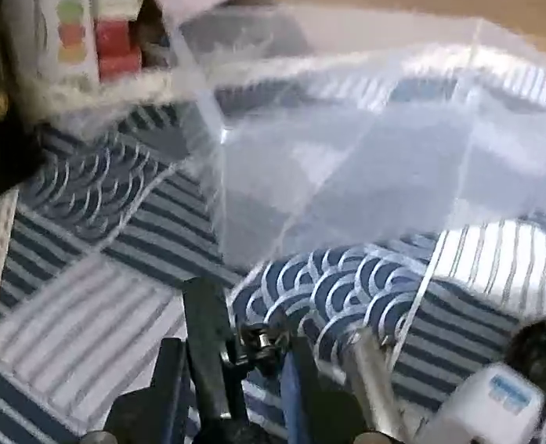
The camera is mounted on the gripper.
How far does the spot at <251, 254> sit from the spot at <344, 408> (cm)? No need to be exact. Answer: It comes to 13 centimetres.
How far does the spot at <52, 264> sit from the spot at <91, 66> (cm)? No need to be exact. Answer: It comes to 15 centimetres.
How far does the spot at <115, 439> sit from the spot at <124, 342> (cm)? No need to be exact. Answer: It comes to 11 centimetres.
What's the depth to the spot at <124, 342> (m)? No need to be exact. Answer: That's 0.18 metres.
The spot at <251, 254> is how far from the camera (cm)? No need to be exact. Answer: About 21 centimetres.
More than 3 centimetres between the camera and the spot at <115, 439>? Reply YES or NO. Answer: YES
